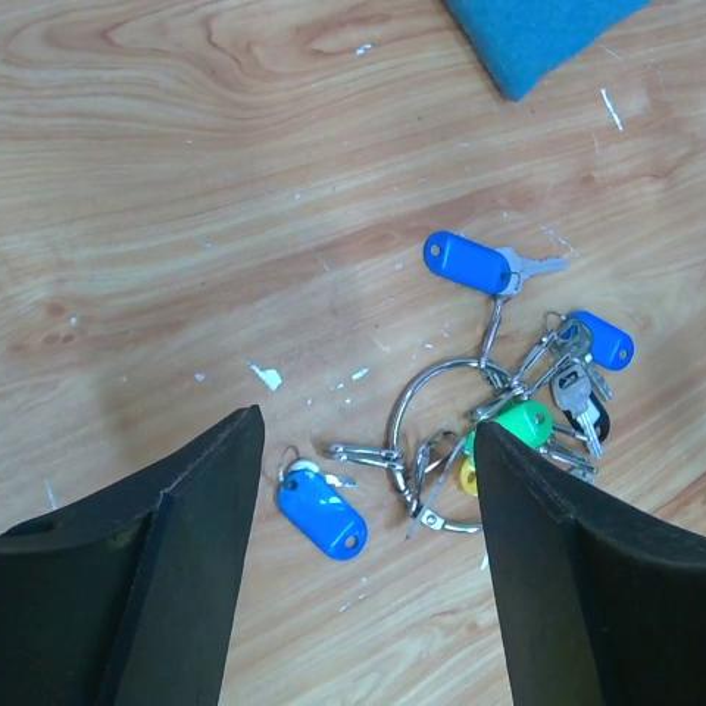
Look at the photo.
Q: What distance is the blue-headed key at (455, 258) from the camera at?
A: 27.5 centimetres
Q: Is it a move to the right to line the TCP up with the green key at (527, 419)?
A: yes
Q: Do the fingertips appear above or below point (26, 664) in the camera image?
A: above
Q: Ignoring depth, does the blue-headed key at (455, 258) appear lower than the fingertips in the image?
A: no
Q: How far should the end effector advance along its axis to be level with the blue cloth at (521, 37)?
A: 22.3 centimetres
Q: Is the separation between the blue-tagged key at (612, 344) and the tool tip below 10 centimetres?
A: no
